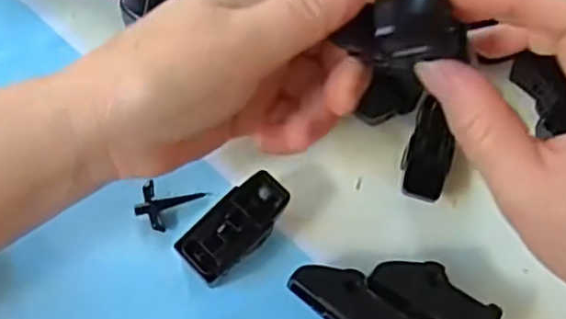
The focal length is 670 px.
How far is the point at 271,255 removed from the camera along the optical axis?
28.5cm

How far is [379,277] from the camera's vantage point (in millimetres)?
267

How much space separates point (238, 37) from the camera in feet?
0.673

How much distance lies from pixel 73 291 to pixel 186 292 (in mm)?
47

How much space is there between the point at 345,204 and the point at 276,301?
52mm

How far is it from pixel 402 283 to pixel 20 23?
21.5 centimetres

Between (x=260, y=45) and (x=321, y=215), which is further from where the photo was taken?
(x=321, y=215)

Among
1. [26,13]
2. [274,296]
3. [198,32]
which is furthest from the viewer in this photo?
[26,13]

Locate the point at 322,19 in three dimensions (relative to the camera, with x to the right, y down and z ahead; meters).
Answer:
(0.012, -0.043, 0.208)

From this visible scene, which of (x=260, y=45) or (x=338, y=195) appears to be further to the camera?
(x=338, y=195)

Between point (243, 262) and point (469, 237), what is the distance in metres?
0.096

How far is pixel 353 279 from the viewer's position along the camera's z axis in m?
0.262

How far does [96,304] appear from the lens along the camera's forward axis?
272 millimetres

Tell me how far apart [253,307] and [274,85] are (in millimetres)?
91

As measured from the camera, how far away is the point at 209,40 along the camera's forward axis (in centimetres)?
20.5

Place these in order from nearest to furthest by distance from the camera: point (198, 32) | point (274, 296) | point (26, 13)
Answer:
point (198, 32), point (274, 296), point (26, 13)

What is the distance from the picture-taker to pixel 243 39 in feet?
0.674

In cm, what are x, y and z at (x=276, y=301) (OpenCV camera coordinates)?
(-0.3, 5.8, 27.8)

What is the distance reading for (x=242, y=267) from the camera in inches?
11.08

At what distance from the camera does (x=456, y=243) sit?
292 millimetres

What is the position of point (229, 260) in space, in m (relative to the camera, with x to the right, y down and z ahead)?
(-0.021, 0.040, 0.267)

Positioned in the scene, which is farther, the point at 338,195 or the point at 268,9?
the point at 338,195

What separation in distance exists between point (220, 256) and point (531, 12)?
0.143 meters
